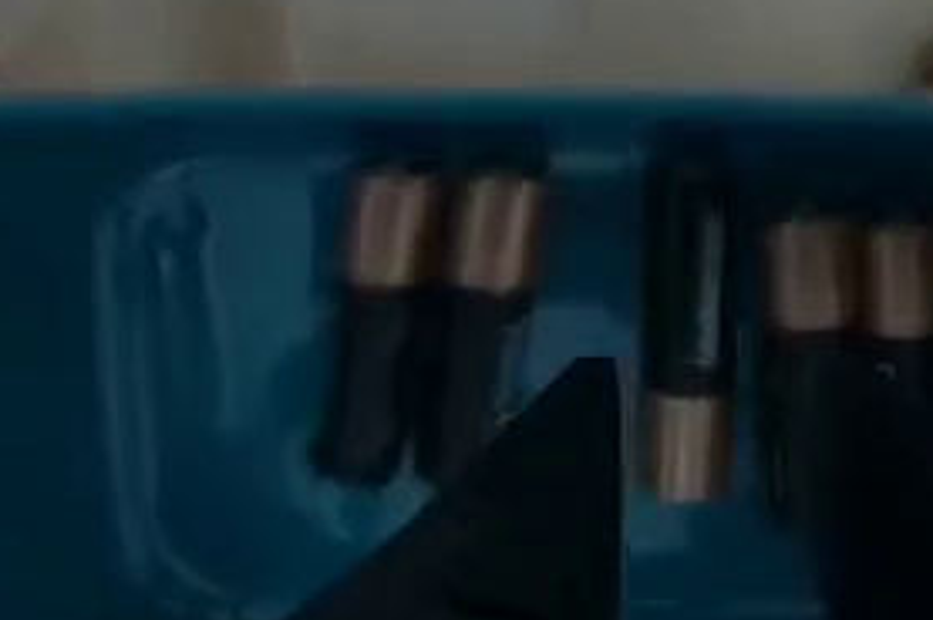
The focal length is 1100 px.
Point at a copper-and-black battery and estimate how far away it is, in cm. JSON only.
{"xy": [685, 429], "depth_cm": 15.5}
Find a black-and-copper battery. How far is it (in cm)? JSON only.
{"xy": [362, 439], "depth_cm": 16.3}
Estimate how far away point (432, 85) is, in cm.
16.9
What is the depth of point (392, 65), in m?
0.168
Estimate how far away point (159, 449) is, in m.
0.176
